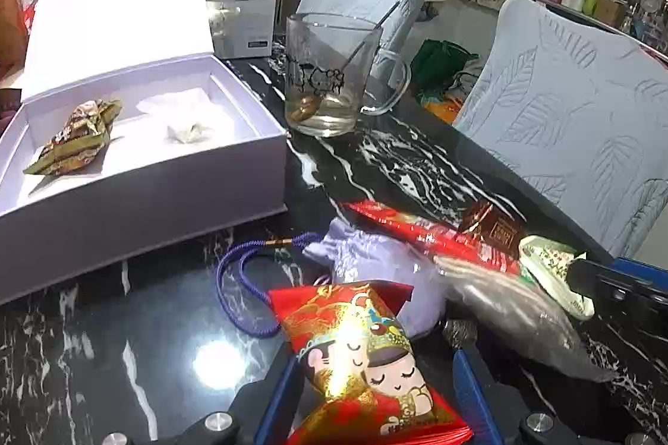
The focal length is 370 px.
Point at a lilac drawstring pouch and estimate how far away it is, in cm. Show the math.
Pixel: (359, 249)
Opposite edges: (327, 232), (441, 314)
Apparent size = √((441 - 327)² + (314 - 232)²) = 140 px
Actual size ≈ 7.5 cm
Distance = focal length · actual size / apparent size = 370 · 7.5 / 140 = 19.8 cm
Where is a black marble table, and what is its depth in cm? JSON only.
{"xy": [79, 367], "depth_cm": 13.1}
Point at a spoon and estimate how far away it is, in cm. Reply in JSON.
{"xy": [305, 109], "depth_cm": 30.5}
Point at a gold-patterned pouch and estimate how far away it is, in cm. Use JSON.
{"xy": [73, 140], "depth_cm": 20.9}
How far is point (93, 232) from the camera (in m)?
0.160
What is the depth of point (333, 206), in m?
0.255
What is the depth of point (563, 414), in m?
0.165
